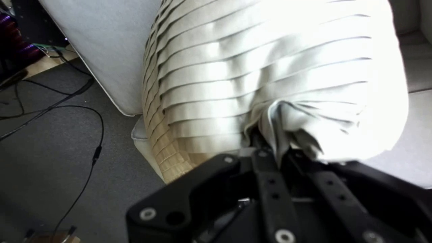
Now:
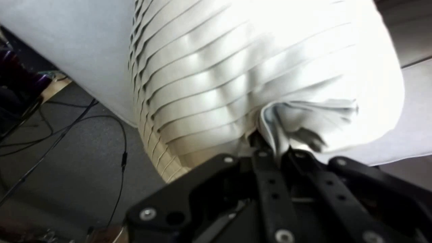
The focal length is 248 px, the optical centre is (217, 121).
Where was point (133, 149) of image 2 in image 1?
[105, 149]
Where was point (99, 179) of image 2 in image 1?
[58, 176]
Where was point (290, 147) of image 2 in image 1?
moved
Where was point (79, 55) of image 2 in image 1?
[93, 25]
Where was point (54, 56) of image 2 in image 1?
[68, 20]
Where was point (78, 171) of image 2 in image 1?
[37, 163]
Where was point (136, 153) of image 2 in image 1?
[107, 154]
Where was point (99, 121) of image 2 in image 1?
[77, 112]
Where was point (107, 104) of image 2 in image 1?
[105, 82]
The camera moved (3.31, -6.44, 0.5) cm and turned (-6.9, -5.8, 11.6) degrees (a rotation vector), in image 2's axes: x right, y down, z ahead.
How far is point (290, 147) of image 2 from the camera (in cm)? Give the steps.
Same point in image 1: it moved, so can't triangulate
Estimated depth ~ 13.8 cm
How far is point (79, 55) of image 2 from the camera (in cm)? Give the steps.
Same point in image 1: (93, 25)
Lens distortion: small
Corrected for the turn = (93, 25) rotated by (6.9, 5.8, -11.6) degrees = (98, 20)
Shift in y = 20 - 55 = -35 px
Pixels from centre = 20 - 121 = -101 px
Depth = (focal length * move down - pixels from centre * move ahead) / shift = (248 * (-6.44) - (-101) * 0.5) / (-35) = (-1597.12 - (-50.5)) / (-35) = -1546.62 / (-35) = 44.2 cm
